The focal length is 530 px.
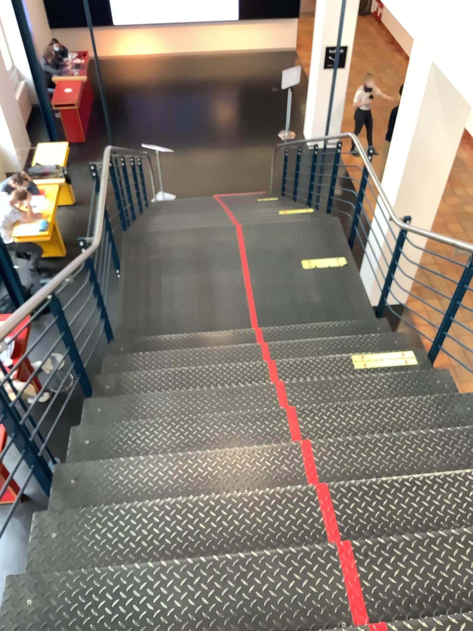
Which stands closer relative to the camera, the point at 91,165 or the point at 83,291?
the point at 83,291

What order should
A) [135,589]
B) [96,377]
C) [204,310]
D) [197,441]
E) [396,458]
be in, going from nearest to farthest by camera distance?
1. [135,589]
2. [396,458]
3. [197,441]
4. [96,377]
5. [204,310]

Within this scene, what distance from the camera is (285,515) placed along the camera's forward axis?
2031 mm

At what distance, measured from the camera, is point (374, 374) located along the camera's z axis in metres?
3.27

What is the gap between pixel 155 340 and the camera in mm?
4023

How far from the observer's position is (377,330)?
159 inches

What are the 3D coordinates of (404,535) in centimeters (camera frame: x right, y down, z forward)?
(60, 81, 189)

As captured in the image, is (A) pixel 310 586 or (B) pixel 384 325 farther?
(B) pixel 384 325

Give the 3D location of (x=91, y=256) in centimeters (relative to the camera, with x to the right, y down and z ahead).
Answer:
(-104, -38, 380)

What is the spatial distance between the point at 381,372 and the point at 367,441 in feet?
2.87

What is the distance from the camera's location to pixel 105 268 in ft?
14.1

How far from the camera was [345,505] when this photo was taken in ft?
6.80

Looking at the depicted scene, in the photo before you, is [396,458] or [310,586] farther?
[396,458]

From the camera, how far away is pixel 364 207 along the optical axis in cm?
478

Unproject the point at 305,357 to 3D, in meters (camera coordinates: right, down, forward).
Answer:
(0.48, 0.33, 3.60)

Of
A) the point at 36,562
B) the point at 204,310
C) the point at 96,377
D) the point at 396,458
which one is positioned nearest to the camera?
the point at 36,562

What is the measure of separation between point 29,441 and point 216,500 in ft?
2.61

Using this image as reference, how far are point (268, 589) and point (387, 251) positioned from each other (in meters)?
2.99

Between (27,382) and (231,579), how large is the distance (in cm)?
118

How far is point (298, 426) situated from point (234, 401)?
0.42m

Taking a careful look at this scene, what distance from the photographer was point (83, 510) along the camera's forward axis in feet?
7.01

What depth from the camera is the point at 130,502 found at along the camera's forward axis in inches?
85.0

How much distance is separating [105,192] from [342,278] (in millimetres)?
2191
